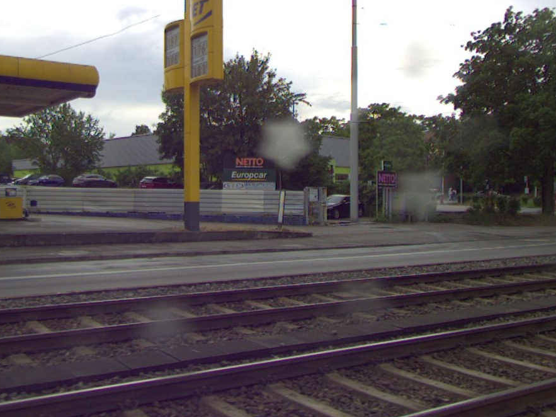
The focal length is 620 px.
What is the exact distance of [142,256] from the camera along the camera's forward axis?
16.6m

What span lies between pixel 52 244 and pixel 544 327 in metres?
13.6

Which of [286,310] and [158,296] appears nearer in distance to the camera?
[286,310]

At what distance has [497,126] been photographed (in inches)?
1543

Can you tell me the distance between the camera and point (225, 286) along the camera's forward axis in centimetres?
1012

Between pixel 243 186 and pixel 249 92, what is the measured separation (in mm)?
21520

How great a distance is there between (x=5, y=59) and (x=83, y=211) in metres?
11.7

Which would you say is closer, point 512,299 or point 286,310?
point 286,310

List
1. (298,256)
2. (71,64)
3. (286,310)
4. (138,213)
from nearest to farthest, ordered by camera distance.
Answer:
(286,310)
(298,256)
(71,64)
(138,213)

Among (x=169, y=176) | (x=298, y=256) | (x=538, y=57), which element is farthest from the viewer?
(x=169, y=176)

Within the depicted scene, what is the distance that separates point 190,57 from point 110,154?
57822 millimetres

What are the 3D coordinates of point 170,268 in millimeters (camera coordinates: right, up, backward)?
(-2455, -1306, -13976)

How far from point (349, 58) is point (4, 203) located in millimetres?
22544

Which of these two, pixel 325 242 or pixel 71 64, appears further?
pixel 325 242

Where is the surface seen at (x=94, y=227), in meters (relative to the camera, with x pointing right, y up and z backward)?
(-6.39, -0.65, -21.01)

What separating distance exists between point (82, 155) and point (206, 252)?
52.7 meters

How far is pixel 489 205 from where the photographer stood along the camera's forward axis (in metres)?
43.9

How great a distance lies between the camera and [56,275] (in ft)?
40.0

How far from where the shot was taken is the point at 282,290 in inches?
390

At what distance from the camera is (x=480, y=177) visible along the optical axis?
4113cm

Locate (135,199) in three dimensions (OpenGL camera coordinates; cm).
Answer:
(-703, 42, -2973)

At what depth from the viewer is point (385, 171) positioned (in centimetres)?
3830

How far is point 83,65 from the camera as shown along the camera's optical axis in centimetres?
2065
